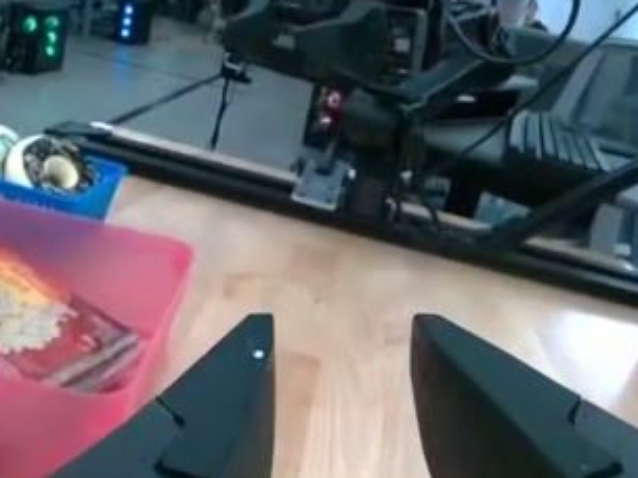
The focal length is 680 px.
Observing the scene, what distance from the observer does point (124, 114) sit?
398.8 centimetres

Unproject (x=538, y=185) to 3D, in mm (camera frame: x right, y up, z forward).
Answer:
(302, 75, 961)

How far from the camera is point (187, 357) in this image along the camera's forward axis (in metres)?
0.450

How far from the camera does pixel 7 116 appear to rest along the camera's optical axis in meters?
3.490

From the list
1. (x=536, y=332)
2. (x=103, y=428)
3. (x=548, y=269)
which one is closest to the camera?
(x=103, y=428)

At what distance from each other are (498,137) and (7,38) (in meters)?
4.189

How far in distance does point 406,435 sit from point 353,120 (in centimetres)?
39.0

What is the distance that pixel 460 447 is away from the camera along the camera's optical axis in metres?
0.087

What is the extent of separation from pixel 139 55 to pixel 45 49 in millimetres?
759

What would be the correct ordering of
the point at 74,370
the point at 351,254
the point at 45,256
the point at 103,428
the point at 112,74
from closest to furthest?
the point at 103,428 → the point at 74,370 → the point at 45,256 → the point at 351,254 → the point at 112,74

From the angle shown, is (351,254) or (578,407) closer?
(578,407)

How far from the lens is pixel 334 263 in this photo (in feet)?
2.167

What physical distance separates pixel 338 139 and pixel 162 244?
0.366 metres

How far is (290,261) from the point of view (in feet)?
2.101

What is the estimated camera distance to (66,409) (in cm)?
28.2

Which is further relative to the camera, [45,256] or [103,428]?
[45,256]

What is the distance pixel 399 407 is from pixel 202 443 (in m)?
0.407

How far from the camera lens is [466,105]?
1.316 m

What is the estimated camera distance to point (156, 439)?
0.217ft

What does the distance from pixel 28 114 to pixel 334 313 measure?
3509 millimetres

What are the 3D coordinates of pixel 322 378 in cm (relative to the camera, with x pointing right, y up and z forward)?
(0.1, -9.4, 46.6)

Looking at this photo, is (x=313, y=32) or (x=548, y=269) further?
(x=548, y=269)

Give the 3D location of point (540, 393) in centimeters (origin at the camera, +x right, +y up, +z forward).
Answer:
(2.5, -1.8, 7.9)
